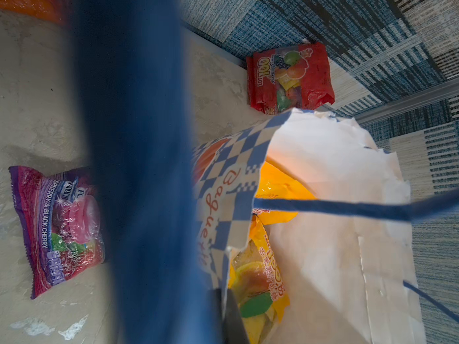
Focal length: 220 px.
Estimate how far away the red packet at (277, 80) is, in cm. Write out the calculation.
Real span ≈ 17.3 cm
Edges: (247, 85), (330, 73)
Span in the image = √((330 - 247)² + (85 - 73)²) = 84 px
Depth = focal length · real span / span in the image = 220 · 17.3 / 84 = 45.3 cm
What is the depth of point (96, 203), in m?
0.269
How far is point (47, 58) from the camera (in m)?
0.296
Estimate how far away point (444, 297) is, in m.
0.558
